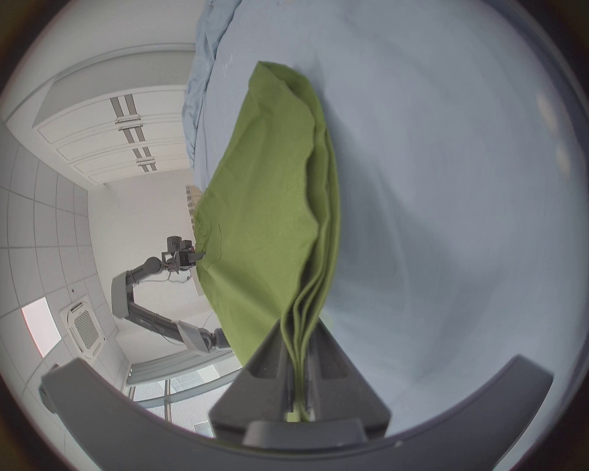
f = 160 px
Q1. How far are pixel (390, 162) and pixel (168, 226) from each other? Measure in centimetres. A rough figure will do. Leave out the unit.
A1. 332

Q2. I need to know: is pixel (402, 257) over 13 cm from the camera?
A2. no

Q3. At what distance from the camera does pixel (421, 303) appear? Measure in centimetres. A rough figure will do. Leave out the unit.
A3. 6

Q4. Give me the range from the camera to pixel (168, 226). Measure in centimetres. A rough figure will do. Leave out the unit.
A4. 243

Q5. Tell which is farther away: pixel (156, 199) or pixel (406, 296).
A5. pixel (156, 199)

